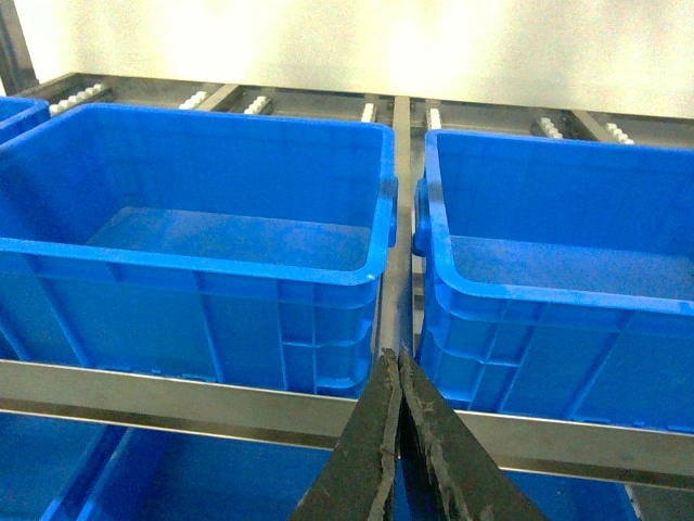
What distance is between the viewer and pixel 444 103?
115.1cm

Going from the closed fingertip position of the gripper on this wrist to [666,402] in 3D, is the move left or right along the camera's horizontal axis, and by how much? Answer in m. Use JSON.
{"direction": "right", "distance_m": 0.265}

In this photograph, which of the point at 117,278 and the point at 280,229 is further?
the point at 280,229

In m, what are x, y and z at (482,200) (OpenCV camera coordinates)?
(0.182, -0.102, 0.608)

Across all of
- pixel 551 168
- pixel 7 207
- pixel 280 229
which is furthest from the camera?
pixel 280 229

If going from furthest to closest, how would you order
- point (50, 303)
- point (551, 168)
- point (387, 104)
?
point (387, 104) > point (551, 168) > point (50, 303)

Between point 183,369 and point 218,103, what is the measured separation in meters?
0.816

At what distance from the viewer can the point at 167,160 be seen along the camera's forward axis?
61.9cm

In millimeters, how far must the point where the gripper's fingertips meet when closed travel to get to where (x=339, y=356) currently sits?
283

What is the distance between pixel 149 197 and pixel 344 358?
0.458 metres

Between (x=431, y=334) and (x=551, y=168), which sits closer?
(x=431, y=334)

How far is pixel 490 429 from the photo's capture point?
40.3cm

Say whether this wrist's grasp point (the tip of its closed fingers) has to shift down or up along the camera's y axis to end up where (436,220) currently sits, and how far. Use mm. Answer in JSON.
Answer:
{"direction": "up", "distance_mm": 69}

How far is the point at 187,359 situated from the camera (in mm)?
400

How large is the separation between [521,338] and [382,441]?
0.966ft

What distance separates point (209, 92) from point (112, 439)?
883 mm

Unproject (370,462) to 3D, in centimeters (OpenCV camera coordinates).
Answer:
(0.3, 2.9, 6.6)

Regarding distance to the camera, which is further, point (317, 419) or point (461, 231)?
point (461, 231)

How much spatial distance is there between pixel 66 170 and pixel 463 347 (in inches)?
21.31

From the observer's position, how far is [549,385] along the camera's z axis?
0.370 metres

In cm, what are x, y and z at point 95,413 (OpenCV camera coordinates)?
(-27.9, 15.2, 46.2)

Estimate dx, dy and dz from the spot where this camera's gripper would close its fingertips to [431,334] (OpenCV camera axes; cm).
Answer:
(6.0, 3.3, 28.2)

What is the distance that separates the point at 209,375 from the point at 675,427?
0.437 metres

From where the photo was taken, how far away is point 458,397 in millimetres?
392

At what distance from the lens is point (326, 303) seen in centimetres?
33.3

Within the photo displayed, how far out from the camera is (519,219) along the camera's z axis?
0.623 meters

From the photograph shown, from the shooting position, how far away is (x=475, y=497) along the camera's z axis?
0.061 meters
